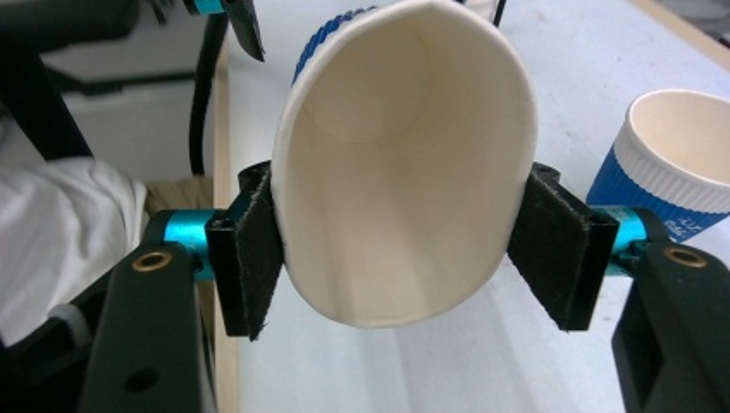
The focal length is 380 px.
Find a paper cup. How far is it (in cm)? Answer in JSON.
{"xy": [403, 150], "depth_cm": 16.0}
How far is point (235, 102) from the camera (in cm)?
36.8
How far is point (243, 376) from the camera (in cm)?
21.5
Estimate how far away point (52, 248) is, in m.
0.286
